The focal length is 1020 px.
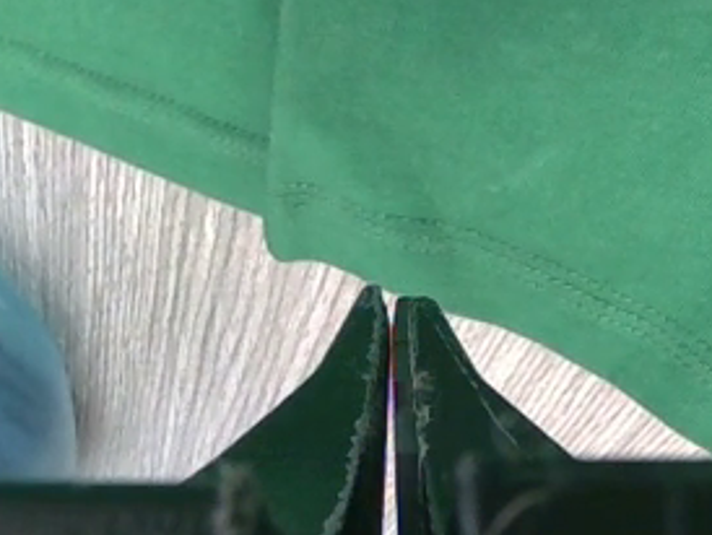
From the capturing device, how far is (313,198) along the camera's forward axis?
214mm

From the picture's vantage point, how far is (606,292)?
198 millimetres

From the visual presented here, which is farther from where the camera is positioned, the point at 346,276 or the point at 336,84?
the point at 346,276

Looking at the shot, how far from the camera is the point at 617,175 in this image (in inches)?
6.99

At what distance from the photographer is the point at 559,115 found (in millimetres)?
174

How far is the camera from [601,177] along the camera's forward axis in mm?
180

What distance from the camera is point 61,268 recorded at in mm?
283

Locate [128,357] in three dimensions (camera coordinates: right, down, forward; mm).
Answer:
(-66, 26, 304)

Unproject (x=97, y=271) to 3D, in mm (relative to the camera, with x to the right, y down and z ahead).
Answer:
(-68, 1, 276)

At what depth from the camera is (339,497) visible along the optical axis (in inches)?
3.07

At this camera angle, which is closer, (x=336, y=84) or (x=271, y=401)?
(x=336, y=84)

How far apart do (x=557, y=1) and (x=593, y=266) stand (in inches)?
2.28

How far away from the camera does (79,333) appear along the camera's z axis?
30.6 cm

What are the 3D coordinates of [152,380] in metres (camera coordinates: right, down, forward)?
(-0.059, 0.033, 0.308)

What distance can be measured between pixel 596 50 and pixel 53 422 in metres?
0.22

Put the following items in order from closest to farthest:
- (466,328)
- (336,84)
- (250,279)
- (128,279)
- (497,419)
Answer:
(497,419)
(336,84)
(466,328)
(250,279)
(128,279)

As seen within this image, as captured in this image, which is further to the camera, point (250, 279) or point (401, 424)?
point (250, 279)

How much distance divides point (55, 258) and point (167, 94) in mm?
86

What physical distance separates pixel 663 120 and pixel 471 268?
0.06 metres

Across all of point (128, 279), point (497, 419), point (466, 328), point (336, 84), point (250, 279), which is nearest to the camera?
point (497, 419)

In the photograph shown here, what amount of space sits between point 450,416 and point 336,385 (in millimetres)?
14

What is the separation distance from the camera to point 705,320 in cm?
19.1

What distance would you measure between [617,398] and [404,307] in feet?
0.34
